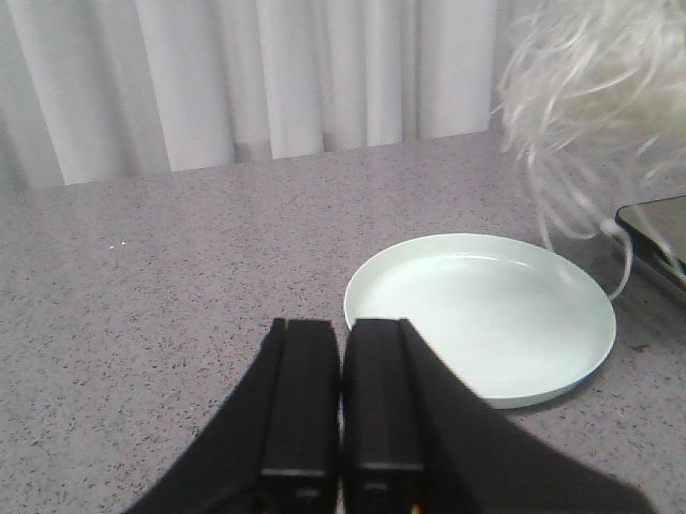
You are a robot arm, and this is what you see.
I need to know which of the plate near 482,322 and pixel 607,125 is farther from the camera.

The plate near 482,322.

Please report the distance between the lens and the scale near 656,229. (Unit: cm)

40.4 cm.

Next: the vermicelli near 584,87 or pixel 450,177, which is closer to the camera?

The vermicelli near 584,87.

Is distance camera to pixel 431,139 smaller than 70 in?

Yes.

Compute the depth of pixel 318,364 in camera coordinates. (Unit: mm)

96 mm.

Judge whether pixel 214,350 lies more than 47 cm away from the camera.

No.

